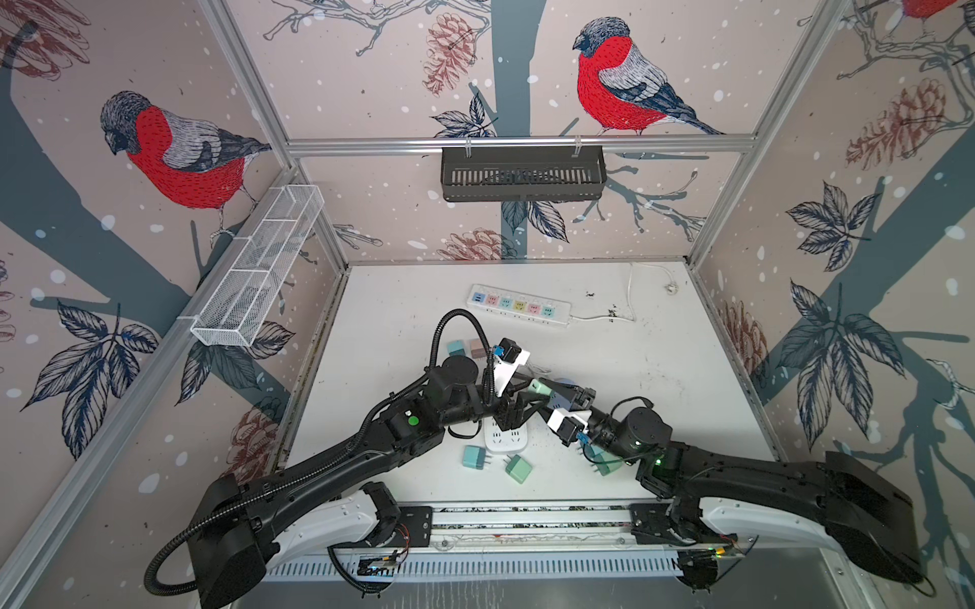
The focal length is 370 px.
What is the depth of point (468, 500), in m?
0.788
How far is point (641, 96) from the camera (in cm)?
88.7
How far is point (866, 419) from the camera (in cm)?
67.0
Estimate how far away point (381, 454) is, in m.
0.501
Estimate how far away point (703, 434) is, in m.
0.876
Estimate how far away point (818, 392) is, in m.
0.772
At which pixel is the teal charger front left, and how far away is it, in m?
(475, 457), 0.820 m
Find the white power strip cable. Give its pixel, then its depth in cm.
(650, 265), 120.0 cm
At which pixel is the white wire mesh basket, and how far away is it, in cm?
(247, 295), 74.5 cm
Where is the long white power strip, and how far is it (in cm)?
(516, 304), 108.8 cm
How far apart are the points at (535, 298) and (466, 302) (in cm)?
20.7
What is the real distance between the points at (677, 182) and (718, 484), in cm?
81.4
